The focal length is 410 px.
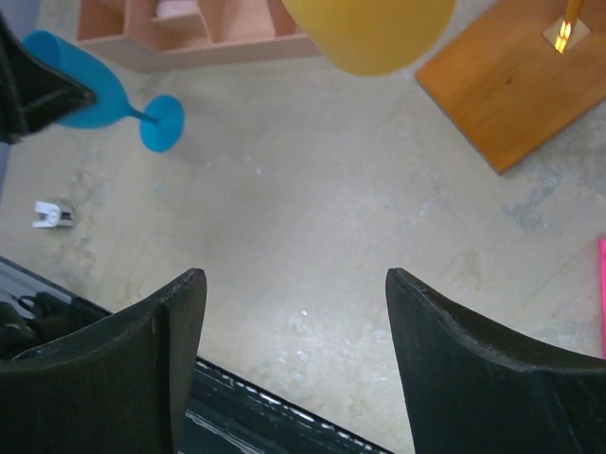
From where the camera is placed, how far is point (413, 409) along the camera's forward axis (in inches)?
4.59

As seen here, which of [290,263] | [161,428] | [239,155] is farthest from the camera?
[239,155]

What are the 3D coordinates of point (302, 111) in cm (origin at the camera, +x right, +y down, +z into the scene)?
(-0.1, -12.6, 44.8)

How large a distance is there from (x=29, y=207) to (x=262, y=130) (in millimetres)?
431

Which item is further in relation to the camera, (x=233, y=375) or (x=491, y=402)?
(x=233, y=375)

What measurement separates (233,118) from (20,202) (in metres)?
0.420

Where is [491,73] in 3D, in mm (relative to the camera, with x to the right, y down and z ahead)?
(161, -131, 351)

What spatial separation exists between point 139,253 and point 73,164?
0.625 feet

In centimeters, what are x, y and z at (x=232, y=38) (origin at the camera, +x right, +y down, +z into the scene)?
(-7.9, -21.1, 46.1)

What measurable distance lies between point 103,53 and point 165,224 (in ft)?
0.723

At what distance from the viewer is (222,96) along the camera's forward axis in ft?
1.624

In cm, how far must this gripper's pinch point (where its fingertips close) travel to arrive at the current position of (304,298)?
29.1

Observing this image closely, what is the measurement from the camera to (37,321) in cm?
52.2

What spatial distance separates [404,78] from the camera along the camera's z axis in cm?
40.3

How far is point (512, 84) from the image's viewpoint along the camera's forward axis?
344mm

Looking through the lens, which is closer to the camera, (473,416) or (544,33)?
(473,416)

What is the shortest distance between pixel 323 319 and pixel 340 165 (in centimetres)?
15.9

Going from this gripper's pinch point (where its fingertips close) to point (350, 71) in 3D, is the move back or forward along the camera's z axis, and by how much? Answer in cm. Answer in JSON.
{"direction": "forward", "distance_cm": 8.4}

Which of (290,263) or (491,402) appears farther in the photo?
(290,263)

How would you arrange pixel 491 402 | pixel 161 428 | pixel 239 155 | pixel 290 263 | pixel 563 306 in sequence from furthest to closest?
pixel 239 155
pixel 290 263
pixel 563 306
pixel 161 428
pixel 491 402

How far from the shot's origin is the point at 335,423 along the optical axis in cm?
41.2

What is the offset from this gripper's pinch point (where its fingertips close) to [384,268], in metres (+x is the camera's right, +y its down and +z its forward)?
(0.082, 0.022, 0.251)

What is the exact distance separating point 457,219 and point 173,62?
0.384 metres

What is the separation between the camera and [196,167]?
505 millimetres

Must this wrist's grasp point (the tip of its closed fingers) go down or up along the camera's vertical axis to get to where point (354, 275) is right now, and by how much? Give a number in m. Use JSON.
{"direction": "down", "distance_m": 0.031}

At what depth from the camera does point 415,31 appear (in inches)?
8.22

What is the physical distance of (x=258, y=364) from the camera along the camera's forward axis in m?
0.454
